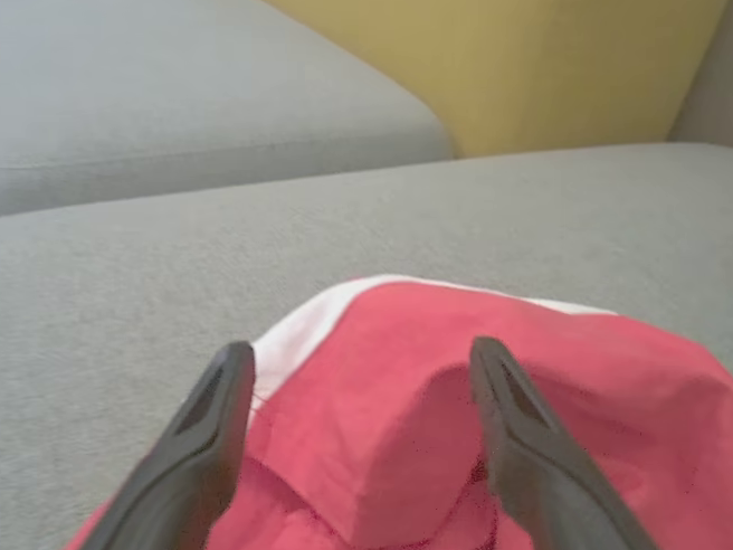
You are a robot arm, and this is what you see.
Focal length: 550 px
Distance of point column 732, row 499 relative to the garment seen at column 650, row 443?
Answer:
~0.9 inches
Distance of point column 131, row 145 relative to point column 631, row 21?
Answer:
~22.4 inches
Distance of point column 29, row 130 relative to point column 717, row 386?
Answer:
~22.9 inches
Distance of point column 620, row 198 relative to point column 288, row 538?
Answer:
~15.2 inches
